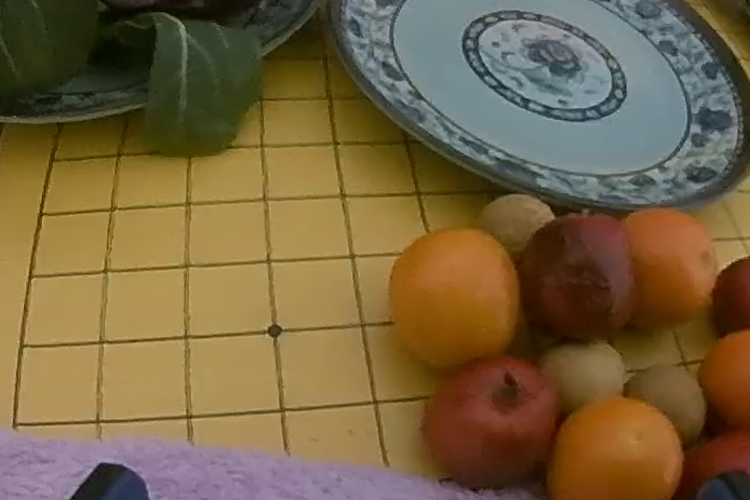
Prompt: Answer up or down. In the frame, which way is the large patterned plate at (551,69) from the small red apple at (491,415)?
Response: Up.

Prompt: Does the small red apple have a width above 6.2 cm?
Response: No.

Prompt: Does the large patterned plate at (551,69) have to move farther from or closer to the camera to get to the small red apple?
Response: Closer.

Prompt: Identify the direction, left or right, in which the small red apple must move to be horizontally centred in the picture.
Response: Left.

